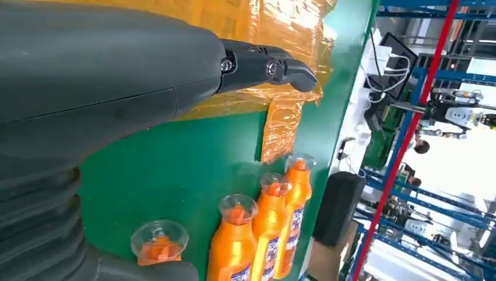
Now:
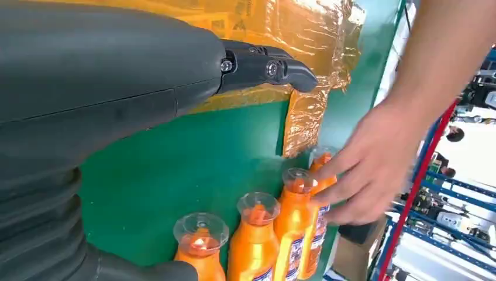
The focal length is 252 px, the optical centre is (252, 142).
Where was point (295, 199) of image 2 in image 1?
[271, 202]
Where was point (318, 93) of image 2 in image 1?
[293, 105]
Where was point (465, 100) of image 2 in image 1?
[428, 115]
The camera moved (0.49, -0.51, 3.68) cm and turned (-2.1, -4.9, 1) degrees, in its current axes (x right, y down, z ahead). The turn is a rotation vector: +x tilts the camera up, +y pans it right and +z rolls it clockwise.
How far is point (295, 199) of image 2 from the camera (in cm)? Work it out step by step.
In image 1: (271, 202)
Lens distortion: small
Corrected for the turn = (271, 202) rotated by (2.1, 4.9, -1) degrees = (294, 192)
Shift in y = 192 - 199 = -7 px, too small to triangulate
Depth: about 41.5 cm
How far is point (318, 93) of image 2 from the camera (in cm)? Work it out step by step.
In image 1: (293, 105)
Lens distortion: small
Corrected for the turn = (293, 105) rotated by (2.1, 4.9, -1) degrees = (315, 94)
Shift in x = 315 - 318 = -3 px, too small to triangulate
Depth: about 43.6 cm
